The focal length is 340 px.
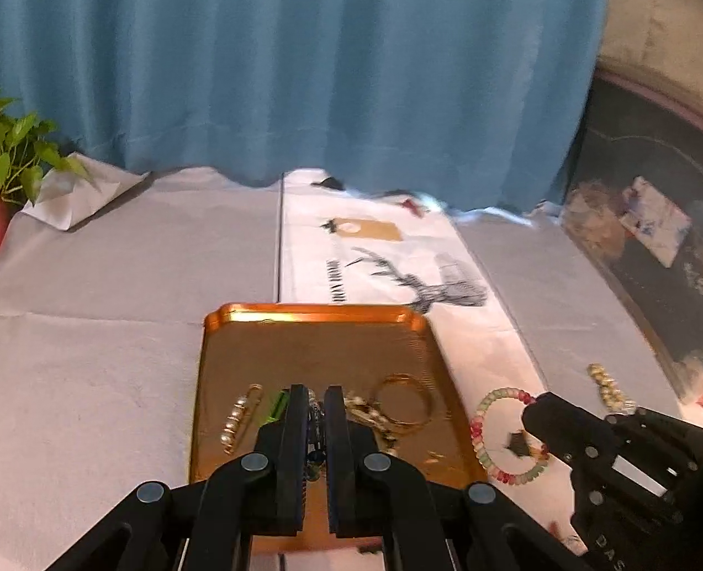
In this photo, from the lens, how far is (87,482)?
0.187 m

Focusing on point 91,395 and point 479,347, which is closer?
point 91,395

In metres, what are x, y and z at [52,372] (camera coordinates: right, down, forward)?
(-0.319, 0.089, 0.251)

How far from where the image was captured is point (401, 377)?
345 millimetres

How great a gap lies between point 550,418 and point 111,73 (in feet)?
2.405

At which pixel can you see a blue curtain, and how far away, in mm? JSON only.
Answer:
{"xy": [292, 54], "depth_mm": 471}

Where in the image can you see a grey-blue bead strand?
[315, 424]

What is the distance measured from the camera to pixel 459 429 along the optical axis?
0.995ft

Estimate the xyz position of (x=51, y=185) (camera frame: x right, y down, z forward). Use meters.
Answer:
(-0.478, -0.175, 0.372)

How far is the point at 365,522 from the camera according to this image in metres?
0.058

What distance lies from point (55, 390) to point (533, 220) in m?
0.959

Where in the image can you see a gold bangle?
(403, 399)

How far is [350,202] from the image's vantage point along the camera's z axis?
0.625 metres

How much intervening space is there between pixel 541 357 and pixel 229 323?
40.2 cm

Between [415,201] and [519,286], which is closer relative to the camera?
[519,286]

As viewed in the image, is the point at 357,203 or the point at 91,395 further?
the point at 357,203

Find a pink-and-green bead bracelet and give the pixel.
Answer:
[481, 412]

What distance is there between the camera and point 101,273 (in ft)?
1.235

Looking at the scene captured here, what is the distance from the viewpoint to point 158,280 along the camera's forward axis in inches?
15.21

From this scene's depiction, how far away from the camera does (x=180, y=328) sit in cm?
33.9

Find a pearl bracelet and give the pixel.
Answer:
[607, 388]

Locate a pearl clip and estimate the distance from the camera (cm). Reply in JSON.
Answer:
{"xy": [240, 418], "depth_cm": 27.6}

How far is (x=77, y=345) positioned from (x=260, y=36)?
0.512 meters
